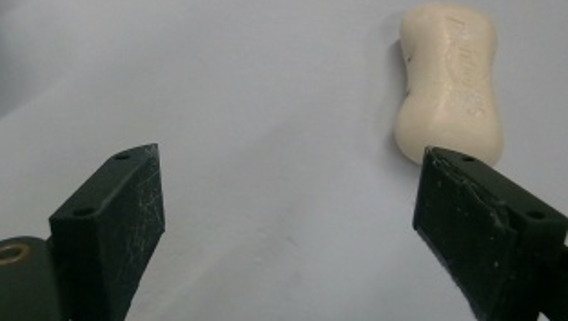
| Euclidean distance the surface at (391, 77) to the surface at (490, 318) | 0.165 metres. |
| soap pixel | (450, 80) |
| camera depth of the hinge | Not in frame. |
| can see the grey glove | No. |
